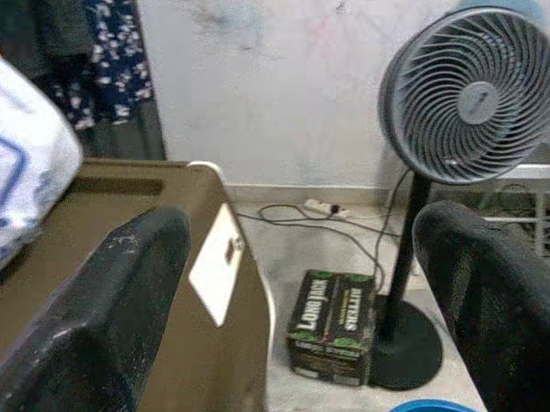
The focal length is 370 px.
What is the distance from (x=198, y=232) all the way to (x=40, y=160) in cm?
12.2

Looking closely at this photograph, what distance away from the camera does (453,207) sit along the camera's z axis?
0.093m

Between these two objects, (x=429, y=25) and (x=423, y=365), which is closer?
(x=429, y=25)

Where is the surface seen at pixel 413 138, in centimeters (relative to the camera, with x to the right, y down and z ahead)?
(21.6, -10.4, 57.2)

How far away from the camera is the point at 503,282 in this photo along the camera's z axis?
0.065 metres

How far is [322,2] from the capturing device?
119.2cm

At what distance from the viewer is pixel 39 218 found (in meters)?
0.259

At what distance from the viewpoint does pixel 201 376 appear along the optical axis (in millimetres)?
247

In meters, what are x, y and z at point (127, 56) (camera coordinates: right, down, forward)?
(-0.404, -0.409, 1.012)

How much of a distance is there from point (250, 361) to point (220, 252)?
0.343 feet

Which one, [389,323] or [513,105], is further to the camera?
[389,323]

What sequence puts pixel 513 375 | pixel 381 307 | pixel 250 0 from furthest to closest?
pixel 250 0 → pixel 381 307 → pixel 513 375

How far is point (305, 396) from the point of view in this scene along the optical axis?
87.3 centimetres

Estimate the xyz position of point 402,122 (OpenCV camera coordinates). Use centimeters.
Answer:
(19.6, -12.7, 56.1)

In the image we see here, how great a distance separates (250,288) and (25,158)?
21.6cm

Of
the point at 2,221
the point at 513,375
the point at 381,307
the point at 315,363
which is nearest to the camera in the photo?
the point at 513,375

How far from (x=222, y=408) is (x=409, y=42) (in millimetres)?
538

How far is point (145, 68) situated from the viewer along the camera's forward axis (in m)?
1.075

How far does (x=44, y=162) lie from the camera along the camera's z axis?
267 mm

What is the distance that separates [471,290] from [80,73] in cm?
95.3

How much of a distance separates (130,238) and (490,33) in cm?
61.2

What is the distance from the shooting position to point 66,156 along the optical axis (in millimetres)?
304

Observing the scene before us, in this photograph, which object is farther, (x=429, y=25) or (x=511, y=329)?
(x=429, y=25)
